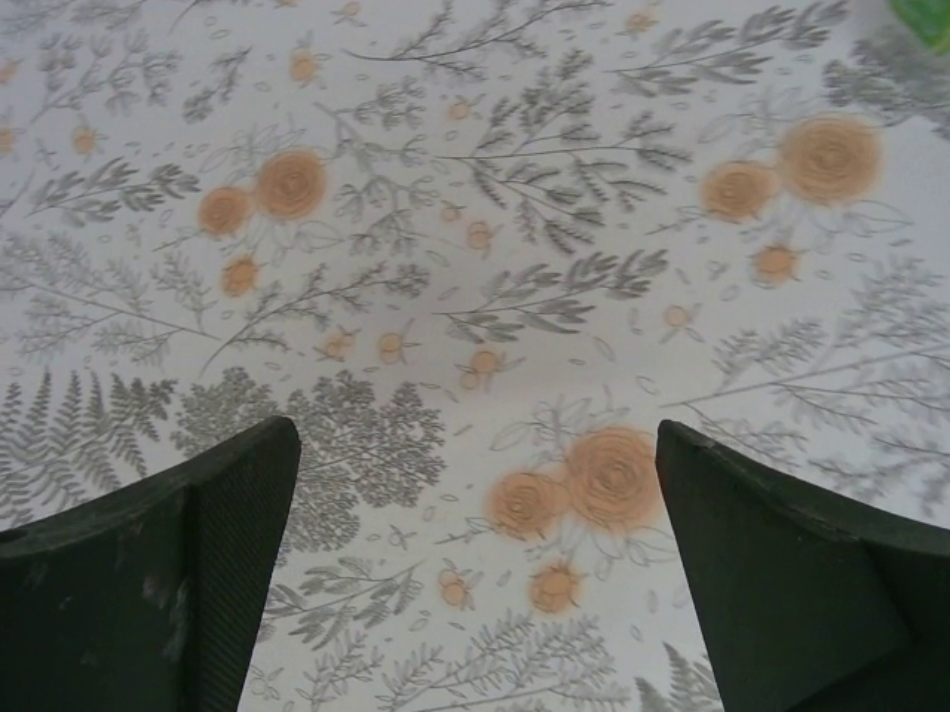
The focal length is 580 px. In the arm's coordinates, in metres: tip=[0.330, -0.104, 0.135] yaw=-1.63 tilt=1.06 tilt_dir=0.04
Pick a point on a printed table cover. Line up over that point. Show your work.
Printed table cover: pixel (477, 238)
Where the gripper would land: (521, 445)
Error right in the image ≈ -0.021 m
Error up in the image ≈ 0.101 m
Image right, in the arm's axes = (cos(yaw), sin(yaw)) = (cos(-1.63), sin(-1.63)) = (-0.059, -0.998)
Image up, in the arm's axes = (-sin(yaw), cos(yaw)) = (0.998, -0.059)
Move = error right · image right + error up · image up = -0.021 · (-0.059, -0.998) + 0.101 · (0.998, -0.059) = (0.102, 0.015) m
New position = tip + move = (0.330, -0.104) + (0.102, 0.015) = (0.432, -0.089) m
Distance to move = √(0.102² + 0.015²) = 0.103 m
Lined up before moving (within 0.02 m)? 0.103 ≥ 0.02, so no
